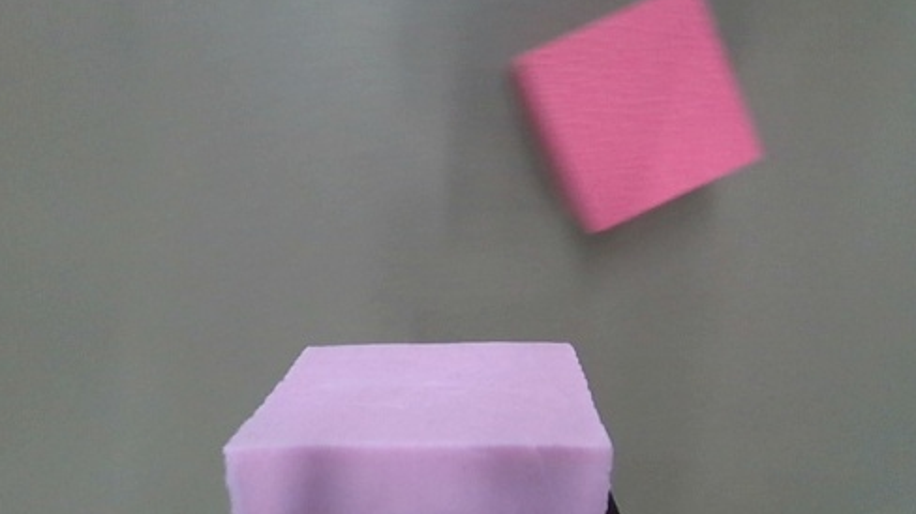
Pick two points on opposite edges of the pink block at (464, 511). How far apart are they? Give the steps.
True span ≈ 6.0 cm
Endpoints: (233, 511), (603, 511)
Apparent span = 603 - 233 = 370 px
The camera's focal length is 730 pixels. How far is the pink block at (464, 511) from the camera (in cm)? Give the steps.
Distance = focal length * true span / apparent span = 730 * 6.0 / 370 = 11.8 cm
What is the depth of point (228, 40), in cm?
26.9
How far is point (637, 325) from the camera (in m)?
0.29
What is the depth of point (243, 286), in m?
0.28
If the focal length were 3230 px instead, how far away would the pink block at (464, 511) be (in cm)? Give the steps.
Distance = focal length * true span / apparent span = 3230 * 6.0 / 370 = 52.4 cm
